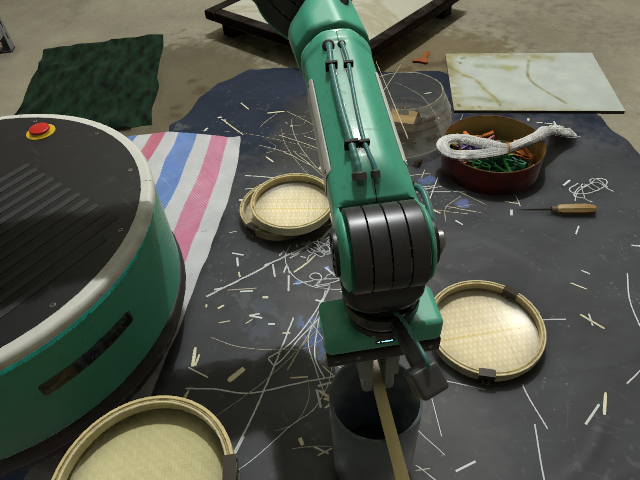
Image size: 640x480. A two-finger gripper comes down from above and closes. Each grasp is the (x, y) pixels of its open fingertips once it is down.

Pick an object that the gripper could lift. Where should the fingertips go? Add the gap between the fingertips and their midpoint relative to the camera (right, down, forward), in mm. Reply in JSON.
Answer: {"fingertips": [[569, 203], [577, 222]], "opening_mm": 58, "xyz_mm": [518, -56, 1053]}

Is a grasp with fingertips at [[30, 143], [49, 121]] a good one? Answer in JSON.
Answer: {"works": true}

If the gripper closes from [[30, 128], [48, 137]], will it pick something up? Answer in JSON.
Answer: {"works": true}

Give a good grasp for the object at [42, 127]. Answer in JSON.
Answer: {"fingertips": [[23, 137], [56, 126]]}

